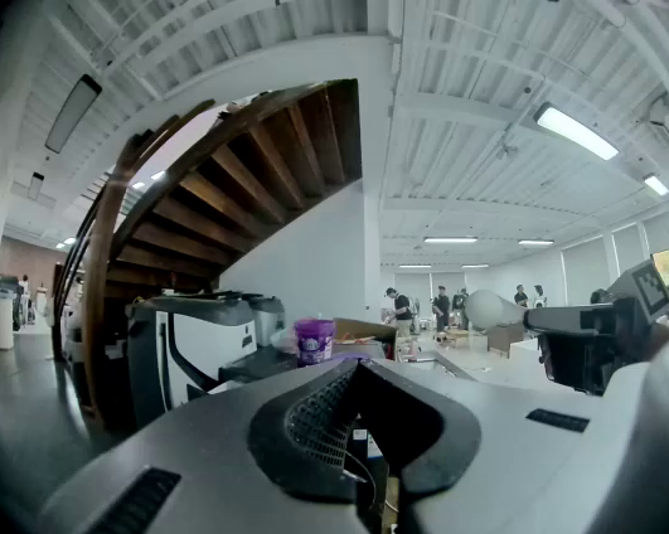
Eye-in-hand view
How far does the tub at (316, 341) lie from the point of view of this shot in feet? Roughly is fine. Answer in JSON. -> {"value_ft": 2}
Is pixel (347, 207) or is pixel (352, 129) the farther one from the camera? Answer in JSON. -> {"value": "pixel (347, 207)"}
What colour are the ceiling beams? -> White
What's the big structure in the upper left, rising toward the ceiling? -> A staircase
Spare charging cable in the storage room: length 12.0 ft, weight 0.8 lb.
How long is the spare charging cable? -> The spare charging cable is 12.0 ft long.
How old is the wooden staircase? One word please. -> Unknown
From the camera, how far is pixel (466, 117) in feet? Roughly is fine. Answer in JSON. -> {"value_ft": 3}
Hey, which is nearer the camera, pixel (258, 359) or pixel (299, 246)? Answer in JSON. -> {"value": "pixel (258, 359)"}
